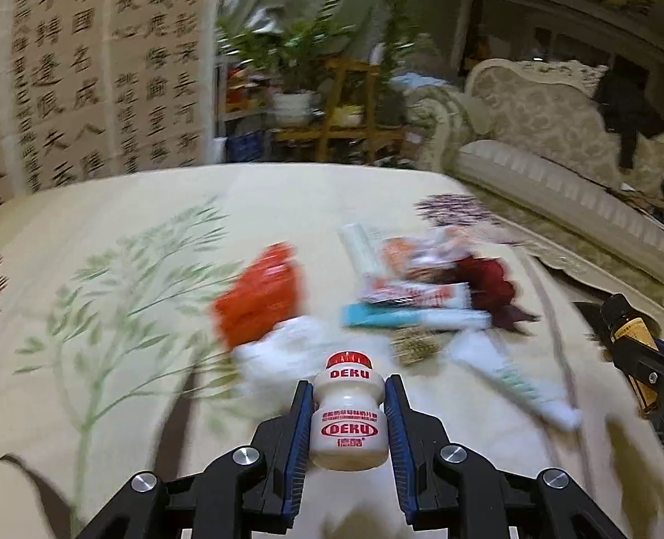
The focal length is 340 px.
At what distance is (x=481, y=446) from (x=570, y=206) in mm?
1522

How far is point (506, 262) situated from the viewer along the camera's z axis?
0.296m

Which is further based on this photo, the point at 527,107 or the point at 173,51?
the point at 527,107

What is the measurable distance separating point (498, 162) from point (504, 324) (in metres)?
1.449

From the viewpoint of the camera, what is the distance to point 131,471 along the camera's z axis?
0.120 metres

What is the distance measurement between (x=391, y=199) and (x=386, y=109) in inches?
43.17

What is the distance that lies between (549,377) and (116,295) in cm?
31.2

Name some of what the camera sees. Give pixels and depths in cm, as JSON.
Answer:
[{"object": "DEKU bottle", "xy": [348, 415], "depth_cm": 9.7}, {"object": "table", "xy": [83, 434], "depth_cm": 12.9}]

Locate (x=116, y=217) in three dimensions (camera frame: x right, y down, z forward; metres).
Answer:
(-0.235, -0.062, 0.316)

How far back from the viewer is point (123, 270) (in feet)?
0.797

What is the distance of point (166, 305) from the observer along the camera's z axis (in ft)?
0.709

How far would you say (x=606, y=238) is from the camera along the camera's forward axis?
3.829 ft

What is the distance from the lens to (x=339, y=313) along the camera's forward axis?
8.80 inches

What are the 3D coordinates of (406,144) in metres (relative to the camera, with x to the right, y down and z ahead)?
(0.593, -1.036, 2.638)

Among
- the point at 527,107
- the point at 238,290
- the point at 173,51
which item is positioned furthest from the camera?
the point at 527,107

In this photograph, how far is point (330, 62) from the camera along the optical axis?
1.064 metres

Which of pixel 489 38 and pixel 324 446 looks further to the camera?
pixel 489 38

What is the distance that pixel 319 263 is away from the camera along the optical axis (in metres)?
0.268
